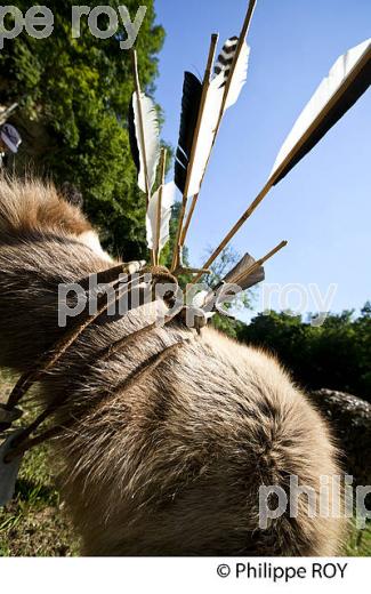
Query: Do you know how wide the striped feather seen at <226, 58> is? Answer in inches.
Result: I'd estimate 0.8 in.
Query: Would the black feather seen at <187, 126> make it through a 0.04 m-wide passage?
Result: yes
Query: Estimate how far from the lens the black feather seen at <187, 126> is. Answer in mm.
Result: I'd say 669 mm.
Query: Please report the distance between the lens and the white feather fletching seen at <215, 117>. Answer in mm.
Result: About 630 mm.
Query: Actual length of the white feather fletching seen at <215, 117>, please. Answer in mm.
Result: Approximately 223 mm.
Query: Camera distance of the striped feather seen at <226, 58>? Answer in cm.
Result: Roughly 66.3 cm.
